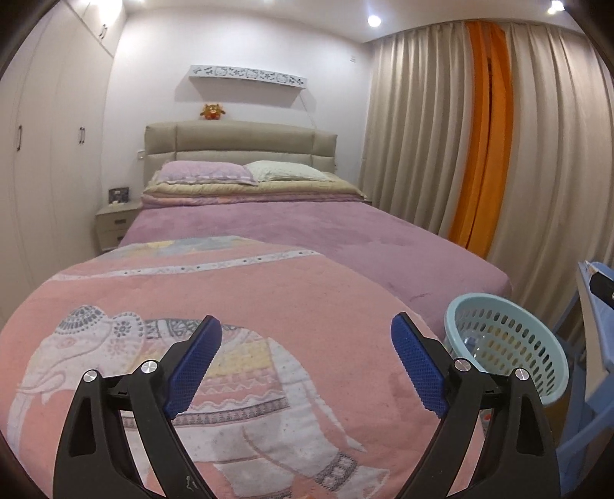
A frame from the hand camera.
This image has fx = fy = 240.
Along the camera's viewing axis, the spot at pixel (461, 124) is 1.421 m out.
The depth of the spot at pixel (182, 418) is 0.124 m.
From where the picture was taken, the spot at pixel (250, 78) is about 1.691 m away.
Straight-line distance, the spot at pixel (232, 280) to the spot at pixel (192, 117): 2.121 m.
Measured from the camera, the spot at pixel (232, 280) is 0.288 m away.
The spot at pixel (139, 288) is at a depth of 0.236 m.
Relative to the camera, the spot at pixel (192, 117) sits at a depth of 1.693 m.
